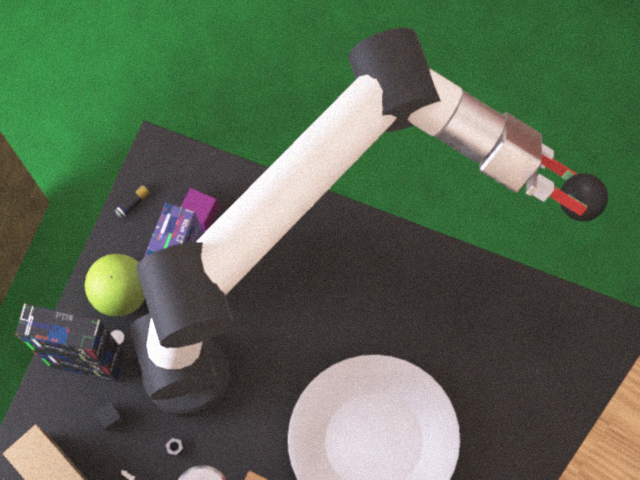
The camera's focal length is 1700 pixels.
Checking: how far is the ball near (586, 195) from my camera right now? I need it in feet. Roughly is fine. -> About 6 feet
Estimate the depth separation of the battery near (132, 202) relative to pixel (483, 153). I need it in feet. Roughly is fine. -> About 1 foot
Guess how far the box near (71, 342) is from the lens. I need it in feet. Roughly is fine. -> About 7 feet
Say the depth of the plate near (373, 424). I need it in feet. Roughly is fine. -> About 7 feet
